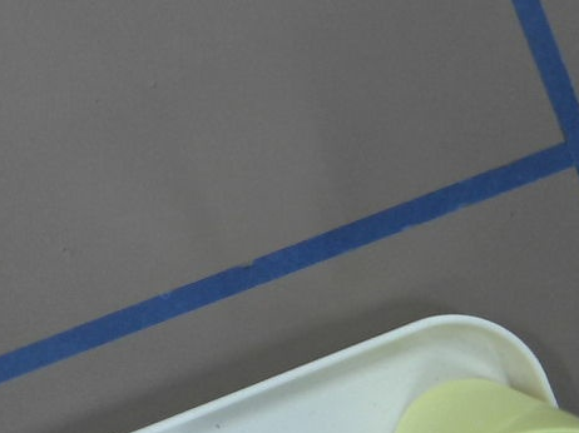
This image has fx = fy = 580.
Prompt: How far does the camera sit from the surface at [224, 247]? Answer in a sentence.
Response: The range from the camera to the surface at [224, 247] is 22.1cm.

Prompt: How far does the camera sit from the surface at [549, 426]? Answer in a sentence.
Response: The range from the camera to the surface at [549, 426] is 15.3cm.

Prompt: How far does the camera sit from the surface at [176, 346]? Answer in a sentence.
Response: The range from the camera to the surface at [176, 346] is 22.1cm.

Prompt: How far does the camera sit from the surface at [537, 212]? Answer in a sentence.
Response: The range from the camera to the surface at [537, 212] is 21.7cm.

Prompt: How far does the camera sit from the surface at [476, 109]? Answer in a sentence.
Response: The range from the camera to the surface at [476, 109] is 21.8cm.

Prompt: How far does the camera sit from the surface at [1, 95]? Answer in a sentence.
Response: The range from the camera to the surface at [1, 95] is 22.6cm.

